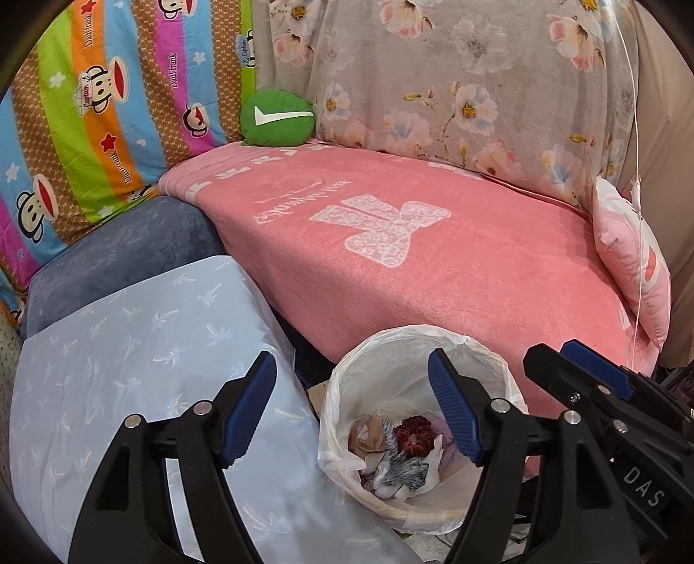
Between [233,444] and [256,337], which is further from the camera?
[256,337]

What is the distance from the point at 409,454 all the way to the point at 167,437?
38.5 cm

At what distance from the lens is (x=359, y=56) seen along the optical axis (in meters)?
0.728

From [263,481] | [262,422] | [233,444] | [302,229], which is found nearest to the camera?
[233,444]

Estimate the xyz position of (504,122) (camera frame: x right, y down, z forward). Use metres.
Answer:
(0.473, -0.503, 0.623)

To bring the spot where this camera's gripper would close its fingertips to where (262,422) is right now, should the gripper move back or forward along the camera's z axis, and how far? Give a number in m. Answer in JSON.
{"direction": "forward", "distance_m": 0.124}

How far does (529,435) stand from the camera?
0.062 metres

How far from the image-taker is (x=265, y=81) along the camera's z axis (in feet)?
3.116

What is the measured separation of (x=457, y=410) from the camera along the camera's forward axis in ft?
0.272

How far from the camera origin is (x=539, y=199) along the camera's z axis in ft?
2.235

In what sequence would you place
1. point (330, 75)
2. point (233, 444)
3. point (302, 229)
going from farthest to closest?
point (330, 75) > point (302, 229) > point (233, 444)

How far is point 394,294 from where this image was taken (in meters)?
0.377

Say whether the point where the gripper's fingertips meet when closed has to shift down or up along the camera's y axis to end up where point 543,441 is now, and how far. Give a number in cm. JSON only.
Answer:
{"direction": "down", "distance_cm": 1.7}

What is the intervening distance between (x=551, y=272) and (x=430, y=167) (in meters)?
0.563

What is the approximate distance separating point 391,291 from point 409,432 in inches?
9.41

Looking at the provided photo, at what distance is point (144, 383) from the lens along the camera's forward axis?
0.263 m

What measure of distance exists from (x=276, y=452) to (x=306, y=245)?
0.328 meters

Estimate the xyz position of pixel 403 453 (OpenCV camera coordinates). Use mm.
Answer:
(78, 263, 347)

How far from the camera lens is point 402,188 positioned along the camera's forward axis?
0.657 meters

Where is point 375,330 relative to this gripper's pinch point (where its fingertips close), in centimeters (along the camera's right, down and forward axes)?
(3.6, 3.9, 28.5)

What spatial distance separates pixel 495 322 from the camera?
325mm

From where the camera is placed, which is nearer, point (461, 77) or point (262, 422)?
point (262, 422)

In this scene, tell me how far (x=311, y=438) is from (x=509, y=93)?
95.3 centimetres

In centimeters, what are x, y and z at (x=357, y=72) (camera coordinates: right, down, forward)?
(1.8, -80.3, 78.1)

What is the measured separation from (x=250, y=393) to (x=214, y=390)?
250 millimetres

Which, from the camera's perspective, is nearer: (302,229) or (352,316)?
(352,316)

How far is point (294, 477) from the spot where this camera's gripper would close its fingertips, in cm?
18.6
